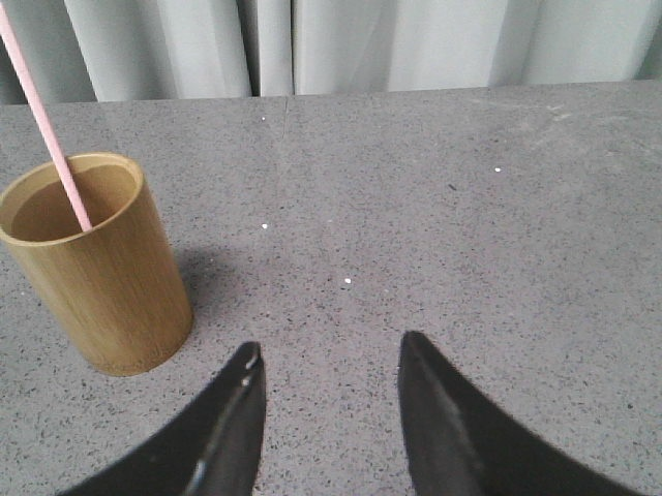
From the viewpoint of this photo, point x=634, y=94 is 594 mm away.
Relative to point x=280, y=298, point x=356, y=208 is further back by 74 mm.
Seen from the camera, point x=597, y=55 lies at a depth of 613 mm.
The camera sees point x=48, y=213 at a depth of 315 mm.
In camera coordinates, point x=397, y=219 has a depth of 454 mm.
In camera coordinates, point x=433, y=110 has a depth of 585 mm.
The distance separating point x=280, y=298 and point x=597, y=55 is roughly 496 mm.
